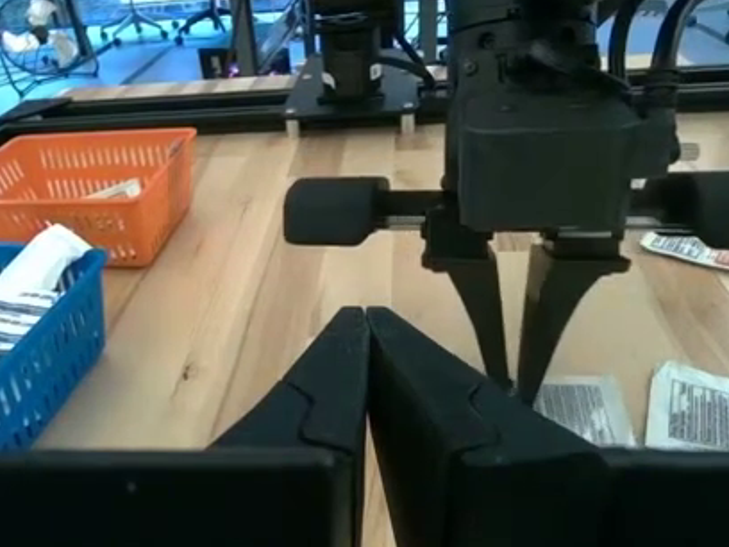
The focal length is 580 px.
Operator: Can you estimate how far the small white packet @ (34, 272) is from the orange tray @ (118, 224)? Use inches. Digits only.
Robot: 3.2
Operator: Can you estimate how long the small white packet @ (34, 272) is? Use inches. Digits only.
Robot: 1.5
